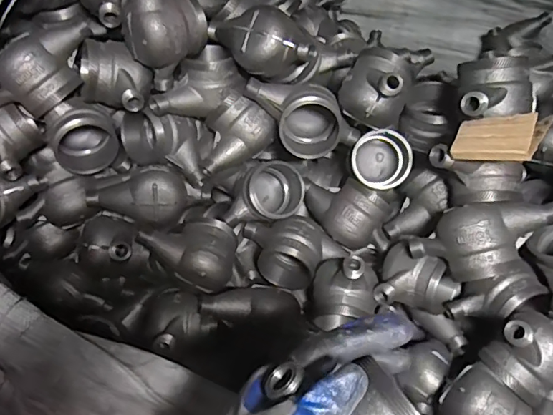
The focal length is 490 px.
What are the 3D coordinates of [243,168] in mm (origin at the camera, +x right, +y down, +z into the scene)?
(-49, -57, 719)

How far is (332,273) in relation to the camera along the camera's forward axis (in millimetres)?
608

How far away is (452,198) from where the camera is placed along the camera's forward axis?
1.960ft

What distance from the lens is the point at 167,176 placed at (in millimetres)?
653

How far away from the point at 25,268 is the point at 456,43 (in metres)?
1.015

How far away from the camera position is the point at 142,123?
0.687 m

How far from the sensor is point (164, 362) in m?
0.458

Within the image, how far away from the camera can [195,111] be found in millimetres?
641

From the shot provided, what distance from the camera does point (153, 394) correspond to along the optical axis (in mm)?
429

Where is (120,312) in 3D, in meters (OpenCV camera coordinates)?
(-0.208, 0.140, 0.659)

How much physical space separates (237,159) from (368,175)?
193mm

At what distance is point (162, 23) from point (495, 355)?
1.705 feet

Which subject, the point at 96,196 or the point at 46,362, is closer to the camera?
the point at 46,362

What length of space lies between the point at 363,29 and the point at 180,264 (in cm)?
81.6

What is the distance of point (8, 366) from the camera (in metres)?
0.396

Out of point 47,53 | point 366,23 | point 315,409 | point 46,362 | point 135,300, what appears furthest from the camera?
point 366,23

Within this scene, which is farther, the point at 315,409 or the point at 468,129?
the point at 468,129

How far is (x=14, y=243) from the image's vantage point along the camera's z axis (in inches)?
28.02

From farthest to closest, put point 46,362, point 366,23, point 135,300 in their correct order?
point 366,23 > point 135,300 > point 46,362

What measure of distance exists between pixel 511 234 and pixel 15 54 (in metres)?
0.600

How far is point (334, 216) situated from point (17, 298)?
1.285 feet

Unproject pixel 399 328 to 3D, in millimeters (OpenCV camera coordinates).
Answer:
(79, 78, 317)

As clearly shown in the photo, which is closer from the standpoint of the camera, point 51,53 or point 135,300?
point 51,53
